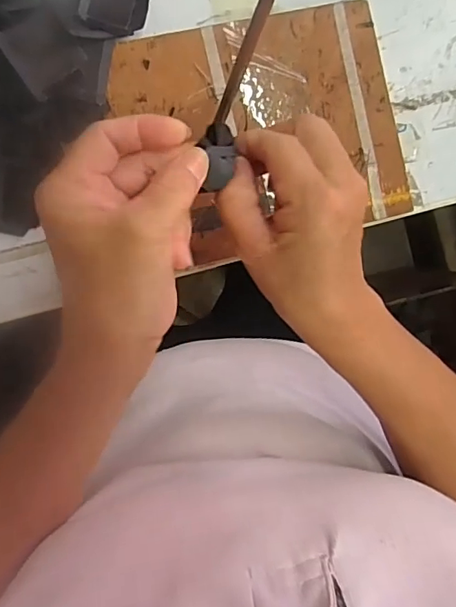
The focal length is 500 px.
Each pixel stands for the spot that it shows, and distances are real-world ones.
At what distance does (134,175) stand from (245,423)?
0.186 metres

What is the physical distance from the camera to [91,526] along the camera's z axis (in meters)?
0.254

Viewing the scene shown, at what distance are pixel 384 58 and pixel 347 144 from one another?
8.4 cm

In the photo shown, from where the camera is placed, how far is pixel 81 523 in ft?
0.848

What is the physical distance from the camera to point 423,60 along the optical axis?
1.304 feet

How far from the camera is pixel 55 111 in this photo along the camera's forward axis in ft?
1.101

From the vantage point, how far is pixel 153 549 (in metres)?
0.232

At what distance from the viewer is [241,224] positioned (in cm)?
24.4

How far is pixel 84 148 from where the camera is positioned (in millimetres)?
216

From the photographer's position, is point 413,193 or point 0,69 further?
point 413,193

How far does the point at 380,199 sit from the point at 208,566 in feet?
0.959

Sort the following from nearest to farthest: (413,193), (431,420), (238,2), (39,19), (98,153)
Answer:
(98,153)
(431,420)
(39,19)
(238,2)
(413,193)

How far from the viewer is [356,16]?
1.225 feet

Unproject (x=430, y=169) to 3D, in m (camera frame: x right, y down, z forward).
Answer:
(0.172, -0.116, 0.414)

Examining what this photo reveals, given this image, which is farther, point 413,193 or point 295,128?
point 413,193

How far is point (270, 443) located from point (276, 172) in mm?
177

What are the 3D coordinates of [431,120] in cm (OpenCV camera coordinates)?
(17.3, -15.6, 40.6)

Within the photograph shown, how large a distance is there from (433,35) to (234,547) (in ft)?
1.335

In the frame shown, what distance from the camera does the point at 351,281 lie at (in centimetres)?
26.2

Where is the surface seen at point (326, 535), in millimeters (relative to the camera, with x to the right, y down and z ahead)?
(42, 97, 230)

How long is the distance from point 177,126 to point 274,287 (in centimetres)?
9.2

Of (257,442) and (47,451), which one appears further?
(257,442)

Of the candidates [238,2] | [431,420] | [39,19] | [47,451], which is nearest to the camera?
[47,451]
